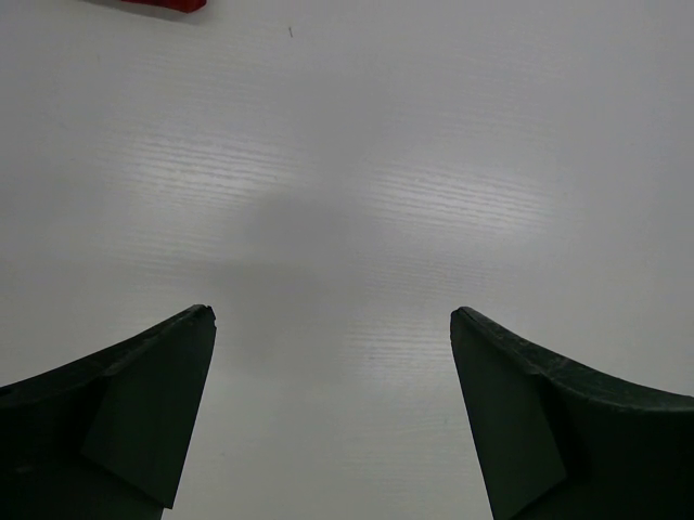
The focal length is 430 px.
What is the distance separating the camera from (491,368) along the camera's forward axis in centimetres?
10.9

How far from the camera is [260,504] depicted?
31.1cm

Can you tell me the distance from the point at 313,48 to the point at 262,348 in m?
0.20

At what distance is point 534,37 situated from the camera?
0.30 meters

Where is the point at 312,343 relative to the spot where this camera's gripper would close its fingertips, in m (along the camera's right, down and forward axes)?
(-0.021, 0.039, 0.151)

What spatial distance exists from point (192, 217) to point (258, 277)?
0.06 m

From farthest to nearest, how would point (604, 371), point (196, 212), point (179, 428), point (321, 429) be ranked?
point (604, 371)
point (321, 429)
point (196, 212)
point (179, 428)

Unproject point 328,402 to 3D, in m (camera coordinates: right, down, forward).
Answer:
(-0.016, 0.100, 0.310)

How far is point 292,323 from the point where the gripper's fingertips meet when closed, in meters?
0.15

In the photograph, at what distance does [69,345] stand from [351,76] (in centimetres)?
25.2

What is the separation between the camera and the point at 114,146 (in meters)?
0.26

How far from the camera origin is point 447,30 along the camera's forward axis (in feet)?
0.94

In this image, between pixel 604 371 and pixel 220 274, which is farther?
pixel 604 371

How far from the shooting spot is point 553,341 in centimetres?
34.0

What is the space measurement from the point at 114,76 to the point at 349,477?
0.32m

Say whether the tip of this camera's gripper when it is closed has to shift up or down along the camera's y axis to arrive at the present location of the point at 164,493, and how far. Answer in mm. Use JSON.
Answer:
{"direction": "down", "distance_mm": 43}

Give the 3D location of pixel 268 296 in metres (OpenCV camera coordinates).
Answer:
(-0.056, 0.021, 0.289)

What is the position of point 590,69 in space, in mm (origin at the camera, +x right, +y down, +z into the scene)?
(178, -146, 311)

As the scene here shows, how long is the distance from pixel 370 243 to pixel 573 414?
0.762 ft

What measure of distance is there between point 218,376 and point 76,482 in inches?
8.82

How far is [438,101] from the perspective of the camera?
0.29m

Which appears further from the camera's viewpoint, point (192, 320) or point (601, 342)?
point (601, 342)

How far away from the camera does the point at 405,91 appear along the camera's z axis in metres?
0.29

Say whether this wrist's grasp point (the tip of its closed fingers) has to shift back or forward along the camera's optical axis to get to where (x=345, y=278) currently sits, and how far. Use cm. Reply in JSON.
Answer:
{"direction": "forward", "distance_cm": 14.9}

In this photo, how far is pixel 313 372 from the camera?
304 mm

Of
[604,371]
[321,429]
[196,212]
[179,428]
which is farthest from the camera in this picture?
[604,371]
